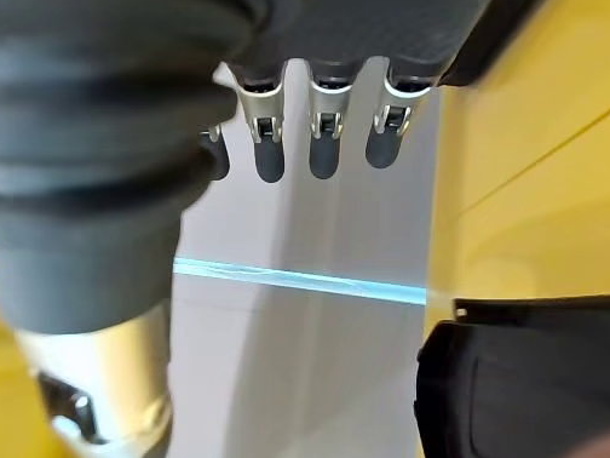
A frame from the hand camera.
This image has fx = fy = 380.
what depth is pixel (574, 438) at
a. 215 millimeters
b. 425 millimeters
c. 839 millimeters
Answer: a.
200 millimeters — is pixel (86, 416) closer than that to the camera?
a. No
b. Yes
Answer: b.
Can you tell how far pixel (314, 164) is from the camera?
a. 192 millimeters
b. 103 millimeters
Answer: a.
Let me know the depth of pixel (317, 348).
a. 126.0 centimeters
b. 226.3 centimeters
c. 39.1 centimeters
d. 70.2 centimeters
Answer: d.
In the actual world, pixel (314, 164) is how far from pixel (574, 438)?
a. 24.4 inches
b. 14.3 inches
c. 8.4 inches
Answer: c.
